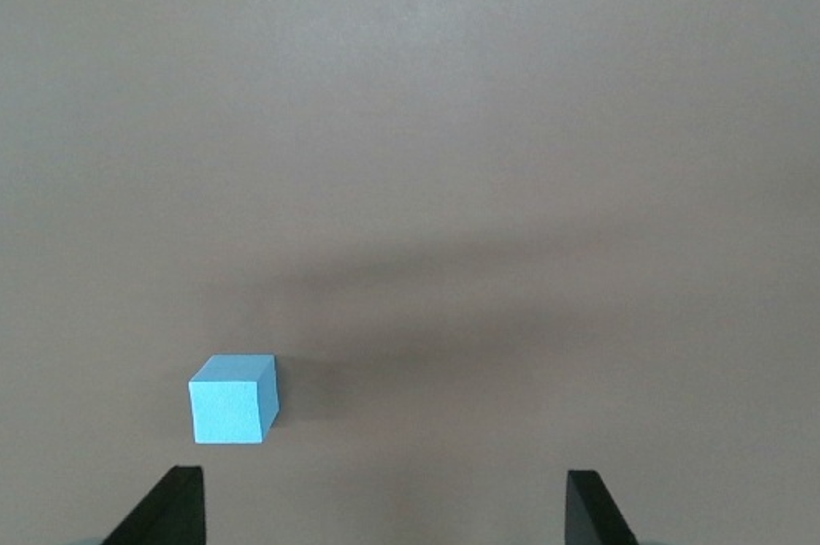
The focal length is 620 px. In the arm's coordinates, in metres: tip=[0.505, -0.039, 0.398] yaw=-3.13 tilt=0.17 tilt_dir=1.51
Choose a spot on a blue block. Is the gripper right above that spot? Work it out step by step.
Blue block: pixel (233, 393)
Spot straight below the gripper: (420, 205)
Offset right in the picture ≈ -0.161 m
Offset up in the picture ≈ -0.147 m
Picture right, in the arm's axes = (cos(yaw), sin(yaw)) = (cos(-3.13), sin(-3.13)) = (-1.000, -0.012)
Picture up, in the arm's axes = (-sin(yaw), cos(yaw)) = (0.012, -1.000)
Move = offset right × picture right + offset up × picture up = -0.161 × (-1.000, -0.012) + (-0.147) × (0.012, -1.000) = (0.159, 0.149) m
Goal = tip + move = (0.505, -0.039) + (0.159, 0.149) = (0.664, 0.110) m
Distance to move = √(0.159² + 0.149²) = 0.218 m
Lined up (within 0.02 m)? 0.218 ≥ 0.02, so no
